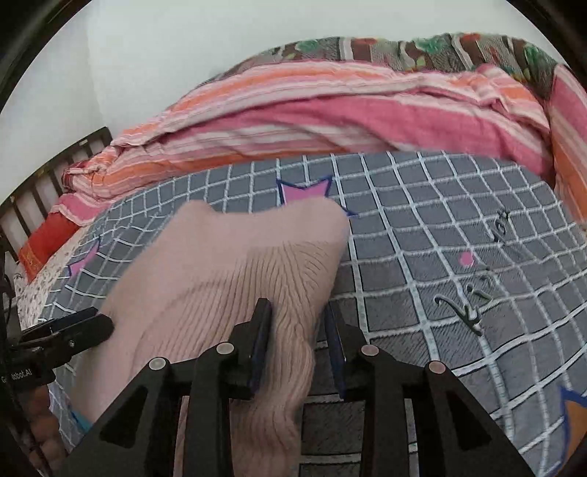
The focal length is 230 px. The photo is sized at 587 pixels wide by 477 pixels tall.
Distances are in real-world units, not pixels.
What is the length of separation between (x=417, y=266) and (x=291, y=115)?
30.2 cm

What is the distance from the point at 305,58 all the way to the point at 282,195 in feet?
1.083

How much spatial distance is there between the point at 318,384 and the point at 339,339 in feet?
0.181

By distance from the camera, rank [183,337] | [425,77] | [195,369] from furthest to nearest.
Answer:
[425,77]
[183,337]
[195,369]

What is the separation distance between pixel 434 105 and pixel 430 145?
0.233 ft

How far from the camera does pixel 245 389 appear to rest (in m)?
0.064

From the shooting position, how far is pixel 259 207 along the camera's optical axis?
31.1 cm

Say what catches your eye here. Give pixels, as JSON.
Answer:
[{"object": "garment", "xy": [228, 279]}]

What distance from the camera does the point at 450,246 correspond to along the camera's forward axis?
0.187 meters

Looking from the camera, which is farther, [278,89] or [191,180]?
[191,180]

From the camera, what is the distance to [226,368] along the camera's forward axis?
7.0 cm

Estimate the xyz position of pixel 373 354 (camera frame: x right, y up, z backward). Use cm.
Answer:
(2.8, -3.9, -7.5)

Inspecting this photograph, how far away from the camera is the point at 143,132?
43.1 centimetres

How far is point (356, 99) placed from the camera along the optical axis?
11.42 inches

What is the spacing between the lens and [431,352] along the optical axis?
0.113 meters

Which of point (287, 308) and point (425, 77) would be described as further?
point (425, 77)

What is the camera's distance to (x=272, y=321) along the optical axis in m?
0.105

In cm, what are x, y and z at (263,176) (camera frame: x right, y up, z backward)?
(-5.4, 11.4, -33.4)
